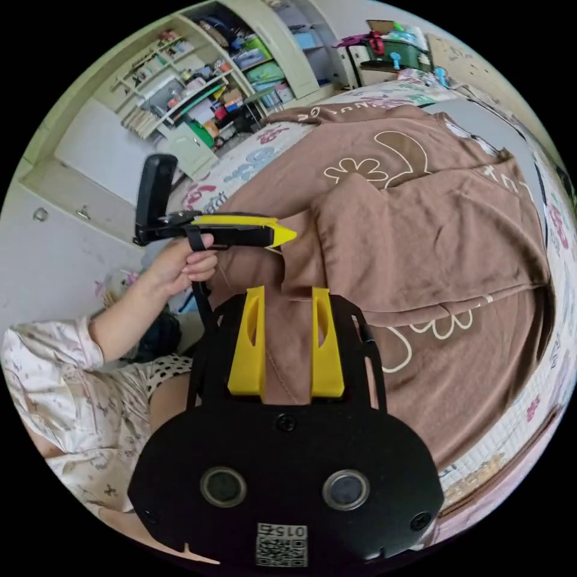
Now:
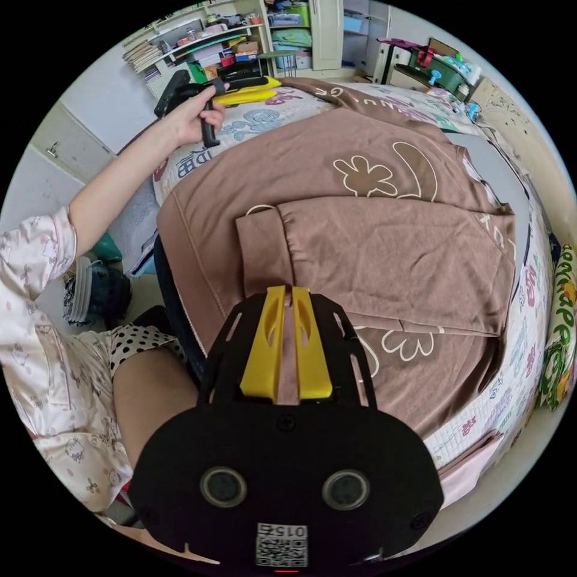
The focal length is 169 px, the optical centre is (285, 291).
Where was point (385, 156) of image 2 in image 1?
[369, 150]
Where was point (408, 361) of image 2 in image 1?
[445, 339]
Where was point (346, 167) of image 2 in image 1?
[336, 172]
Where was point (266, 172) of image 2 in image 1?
[271, 198]
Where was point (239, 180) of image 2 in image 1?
[251, 210]
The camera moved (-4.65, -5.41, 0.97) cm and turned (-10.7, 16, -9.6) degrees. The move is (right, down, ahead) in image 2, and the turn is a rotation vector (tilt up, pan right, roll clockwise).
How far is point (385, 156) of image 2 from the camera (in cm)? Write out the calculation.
Same point in image 1: (369, 150)
Lens distortion: too large to triangulate
Estimated depth ≈ 27.3 cm
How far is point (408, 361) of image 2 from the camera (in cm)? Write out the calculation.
Same point in image 1: (445, 339)
Lens distortion: too large to triangulate
Estimated depth ≈ 22.2 cm
